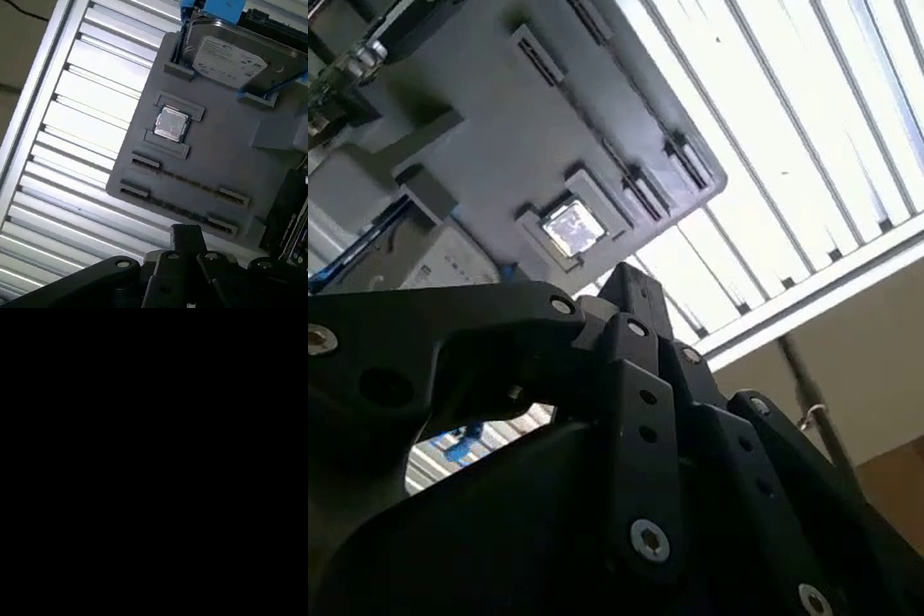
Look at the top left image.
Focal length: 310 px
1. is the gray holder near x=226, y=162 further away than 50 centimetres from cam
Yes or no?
no
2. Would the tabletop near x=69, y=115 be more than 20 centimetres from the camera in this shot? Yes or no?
yes
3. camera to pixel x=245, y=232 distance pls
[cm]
That's 37.1 centimetres.
